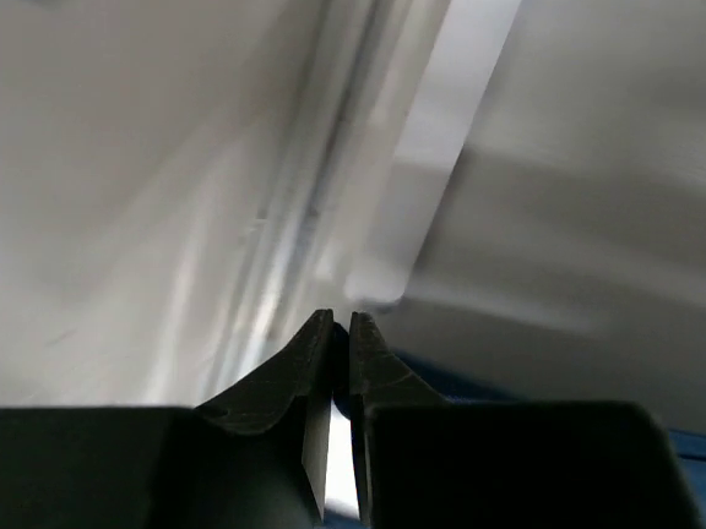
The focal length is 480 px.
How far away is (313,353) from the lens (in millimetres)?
106

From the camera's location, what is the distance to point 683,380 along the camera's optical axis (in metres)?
0.251

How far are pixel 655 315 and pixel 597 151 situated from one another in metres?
0.091

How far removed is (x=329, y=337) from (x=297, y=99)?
0.167m

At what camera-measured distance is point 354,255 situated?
0.822 feet

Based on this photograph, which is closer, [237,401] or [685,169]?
[237,401]

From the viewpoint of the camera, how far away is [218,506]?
0.150 ft

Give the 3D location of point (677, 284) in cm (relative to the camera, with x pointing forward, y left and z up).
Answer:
(24.1, -16.6, -1.0)

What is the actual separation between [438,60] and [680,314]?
17.9cm

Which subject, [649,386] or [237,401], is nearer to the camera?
[237,401]

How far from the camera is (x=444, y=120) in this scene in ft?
0.769

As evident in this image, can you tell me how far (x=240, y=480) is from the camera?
0.168 feet

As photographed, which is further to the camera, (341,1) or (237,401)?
(341,1)

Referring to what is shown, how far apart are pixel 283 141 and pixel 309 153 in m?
0.015

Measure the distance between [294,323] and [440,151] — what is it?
126mm

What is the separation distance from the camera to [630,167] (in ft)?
0.764

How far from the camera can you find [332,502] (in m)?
0.292

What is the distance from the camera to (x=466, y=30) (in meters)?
0.222

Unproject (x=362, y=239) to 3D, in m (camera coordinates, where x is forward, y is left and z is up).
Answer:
(0.246, -0.005, 0.013)

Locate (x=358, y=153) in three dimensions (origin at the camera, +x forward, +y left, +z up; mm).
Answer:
(243, -3, 56)

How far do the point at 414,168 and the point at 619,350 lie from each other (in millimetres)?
147
